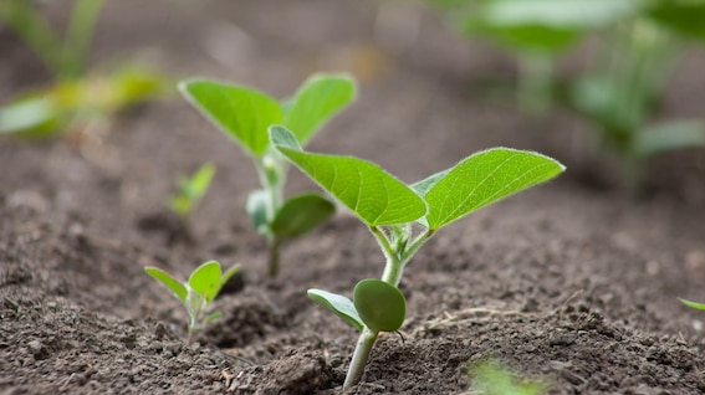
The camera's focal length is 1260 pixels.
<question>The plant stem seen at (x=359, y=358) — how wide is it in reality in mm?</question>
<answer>Approximately 4 millimetres</answer>
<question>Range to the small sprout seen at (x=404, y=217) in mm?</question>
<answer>Approximately 311 millimetres</answer>
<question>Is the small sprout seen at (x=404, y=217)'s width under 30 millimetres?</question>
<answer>No</answer>
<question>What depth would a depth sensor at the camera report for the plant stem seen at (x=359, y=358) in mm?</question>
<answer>Approximately 328 millimetres</answer>
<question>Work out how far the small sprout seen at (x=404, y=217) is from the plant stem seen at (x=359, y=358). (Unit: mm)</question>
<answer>Approximately 42 millimetres</answer>
